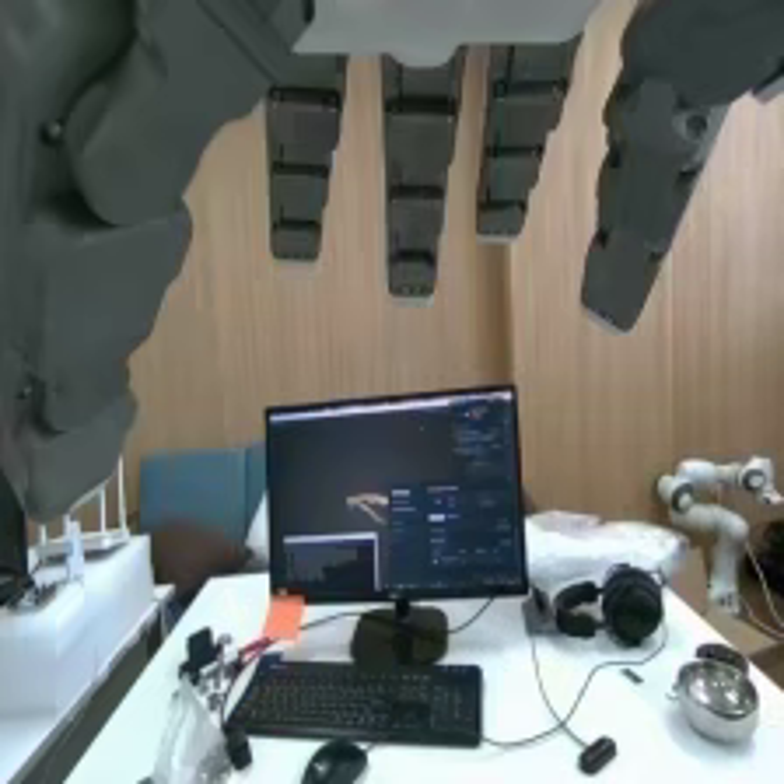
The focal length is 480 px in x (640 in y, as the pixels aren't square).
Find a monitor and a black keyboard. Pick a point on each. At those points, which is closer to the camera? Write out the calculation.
Monitor: pixel (397, 498), depth ≈ 100.4 cm
Black keyboard: pixel (358, 701), depth ≈ 84.7 cm
Comparison: 84.7 < 100.4
Closer to the camera: black keyboard
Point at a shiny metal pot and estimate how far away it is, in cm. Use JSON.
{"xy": [719, 698], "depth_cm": 74.0}
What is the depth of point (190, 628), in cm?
113.5
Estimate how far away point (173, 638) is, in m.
1.103
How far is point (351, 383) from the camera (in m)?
2.675
